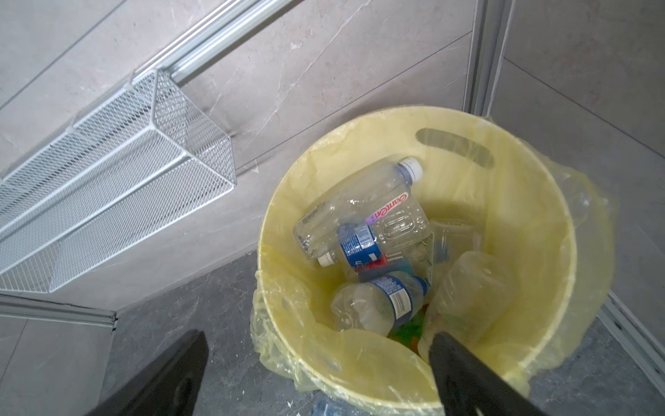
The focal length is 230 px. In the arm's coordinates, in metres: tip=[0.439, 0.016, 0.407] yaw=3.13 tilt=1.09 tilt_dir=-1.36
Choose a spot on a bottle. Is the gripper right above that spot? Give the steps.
Bottle: at (377, 305)
Spot straight below the gripper: (370, 354)
Error right in the image ≈ 0.001 m
Error up in the image ≈ 0.046 m
Image right, in the arm's axes = (cos(yaw), sin(yaw)) = (cos(3.13), sin(3.13)) = (-1.000, 0.012)
Image up, in the arm's axes = (-sin(yaw), cos(yaw)) = (-0.012, -1.000)
Move = error right · image right + error up · image up = 0.001 · (-1.000, 0.012) + 0.046 · (-0.012, -1.000) = (-0.002, -0.046) m
Goal = tip + move = (0.439, 0.016) + (-0.002, -0.046) = (0.437, -0.030) m
Distance to move = √((-0.002)² + (-0.046)²) = 0.046 m
Lined up (within 0.02 m)? 0.046 ≥ 0.02, so no
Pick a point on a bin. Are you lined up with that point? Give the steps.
Bin: at (488, 179)
Spot straight below the gripper: (370, 354)
Error right in the image ≈ 0.137 m
Error up in the image ≈ 0.147 m
Image right, in the arm's axes = (cos(yaw), sin(yaw)) = (cos(3.13), sin(3.13)) = (-1.000, 0.012)
Image up, in the arm's axes = (-sin(yaw), cos(yaw)) = (-0.012, -1.000)
Move = error right · image right + error up · image up = 0.137 · (-1.000, 0.012) + 0.147 · (-0.012, -1.000) = (-0.139, -0.145) m
Goal = tip + move = (0.439, 0.016) + (-0.139, -0.145) = (0.300, -0.129) m
Distance to move = √((-0.139)² + (-0.145)²) = 0.201 m
Lined up (within 0.02 m)? 0.201 ≥ 0.02, so no
